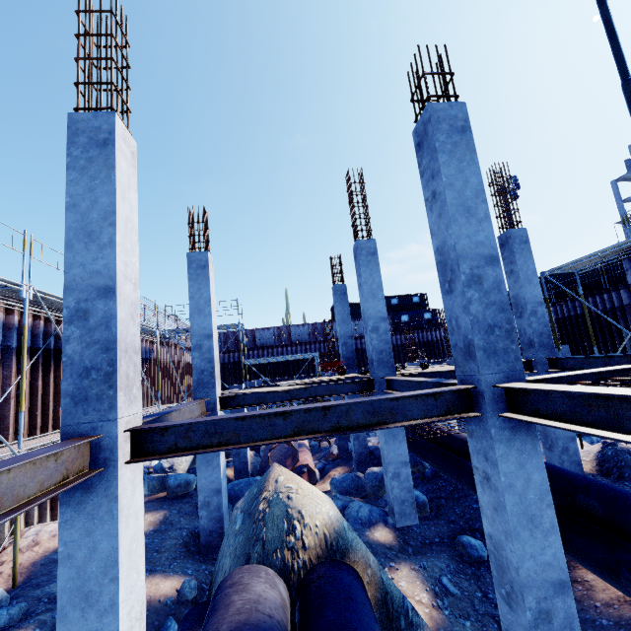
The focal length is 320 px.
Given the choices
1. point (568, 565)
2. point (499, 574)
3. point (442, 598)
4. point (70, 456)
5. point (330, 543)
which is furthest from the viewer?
point (568, 565)

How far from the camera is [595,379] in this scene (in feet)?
14.6

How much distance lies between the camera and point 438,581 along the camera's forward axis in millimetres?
6930

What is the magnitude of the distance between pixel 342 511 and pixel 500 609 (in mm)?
6678

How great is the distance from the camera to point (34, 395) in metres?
9.84

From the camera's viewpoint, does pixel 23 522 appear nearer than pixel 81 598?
No

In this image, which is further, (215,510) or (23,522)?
(23,522)

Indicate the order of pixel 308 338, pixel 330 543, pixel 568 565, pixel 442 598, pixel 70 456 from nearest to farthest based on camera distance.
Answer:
pixel 70 456, pixel 330 543, pixel 442 598, pixel 568 565, pixel 308 338

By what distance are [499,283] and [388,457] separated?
610 cm

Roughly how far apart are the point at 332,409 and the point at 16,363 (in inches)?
416

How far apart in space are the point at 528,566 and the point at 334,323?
33.1 m

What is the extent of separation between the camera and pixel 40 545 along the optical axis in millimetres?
8000

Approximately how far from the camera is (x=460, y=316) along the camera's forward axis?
435 centimetres

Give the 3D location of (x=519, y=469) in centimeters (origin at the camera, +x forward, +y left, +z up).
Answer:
(387, -250, -189)

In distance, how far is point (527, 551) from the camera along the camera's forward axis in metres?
3.71

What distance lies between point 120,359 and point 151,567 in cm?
614

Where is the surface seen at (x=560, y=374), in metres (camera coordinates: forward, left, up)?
(4.46, -3.46, -0.83)

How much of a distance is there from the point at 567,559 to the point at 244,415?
8.49 m

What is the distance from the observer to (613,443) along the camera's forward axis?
31.6 ft

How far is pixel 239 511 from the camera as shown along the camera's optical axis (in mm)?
6277

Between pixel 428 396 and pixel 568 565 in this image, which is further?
pixel 568 565

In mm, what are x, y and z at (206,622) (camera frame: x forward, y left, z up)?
(3334, 1151, -3245)

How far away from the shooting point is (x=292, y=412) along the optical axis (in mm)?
4027
